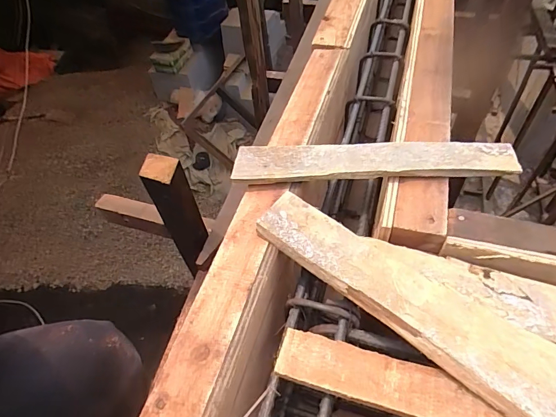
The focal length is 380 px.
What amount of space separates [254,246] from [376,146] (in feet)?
0.68

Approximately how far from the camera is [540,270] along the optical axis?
40.0 centimetres

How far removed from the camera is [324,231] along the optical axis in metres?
0.42

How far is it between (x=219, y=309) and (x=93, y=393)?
12.7cm

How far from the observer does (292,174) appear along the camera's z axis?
1.532ft

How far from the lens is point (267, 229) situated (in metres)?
0.42

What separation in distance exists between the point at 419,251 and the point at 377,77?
0.99 metres

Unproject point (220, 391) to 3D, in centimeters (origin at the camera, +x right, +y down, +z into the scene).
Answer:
(-5.0, 16.1, 33.3)

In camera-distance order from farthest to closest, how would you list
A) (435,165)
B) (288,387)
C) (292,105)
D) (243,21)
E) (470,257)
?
(243,21), (292,105), (288,387), (435,165), (470,257)

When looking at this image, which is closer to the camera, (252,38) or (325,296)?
(325,296)

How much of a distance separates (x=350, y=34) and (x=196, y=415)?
0.66m

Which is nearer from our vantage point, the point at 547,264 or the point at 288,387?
the point at 547,264

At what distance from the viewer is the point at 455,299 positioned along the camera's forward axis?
1.212ft

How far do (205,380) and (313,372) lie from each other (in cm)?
10.2

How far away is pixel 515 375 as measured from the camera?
1.080 feet

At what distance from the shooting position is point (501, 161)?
45.8 centimetres

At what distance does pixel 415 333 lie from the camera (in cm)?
35.5

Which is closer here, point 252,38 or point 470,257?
point 470,257

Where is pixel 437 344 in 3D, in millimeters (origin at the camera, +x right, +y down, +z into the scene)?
(146, 124, 346)

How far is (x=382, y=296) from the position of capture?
14.65 inches

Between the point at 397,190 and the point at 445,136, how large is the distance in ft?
0.41

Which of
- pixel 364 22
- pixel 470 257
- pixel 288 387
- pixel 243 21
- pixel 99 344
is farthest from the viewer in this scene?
pixel 243 21

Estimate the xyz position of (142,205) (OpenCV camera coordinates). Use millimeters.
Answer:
(-358, -8, 993)
